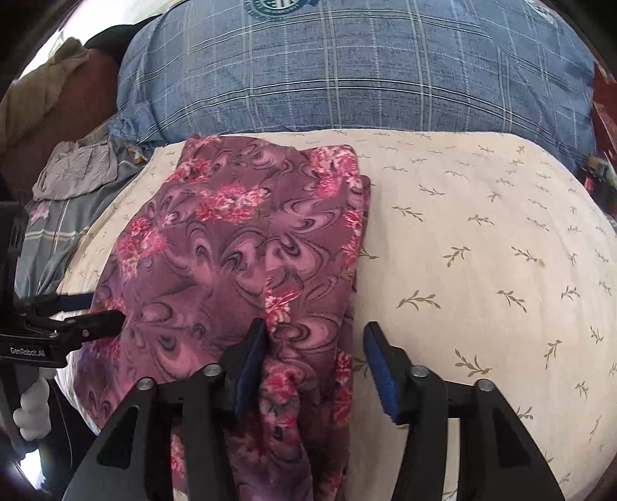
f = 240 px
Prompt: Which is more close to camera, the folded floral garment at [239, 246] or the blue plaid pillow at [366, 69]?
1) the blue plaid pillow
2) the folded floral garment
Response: 2)

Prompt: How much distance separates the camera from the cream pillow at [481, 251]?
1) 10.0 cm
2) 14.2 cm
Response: 2)

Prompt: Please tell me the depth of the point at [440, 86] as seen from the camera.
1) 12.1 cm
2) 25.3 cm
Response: 2)

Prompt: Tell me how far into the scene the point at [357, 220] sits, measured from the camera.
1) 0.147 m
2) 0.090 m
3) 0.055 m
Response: 1)

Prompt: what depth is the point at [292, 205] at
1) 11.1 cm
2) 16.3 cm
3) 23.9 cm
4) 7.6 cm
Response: 2)

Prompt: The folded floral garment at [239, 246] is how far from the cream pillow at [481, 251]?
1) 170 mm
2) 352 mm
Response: 1)

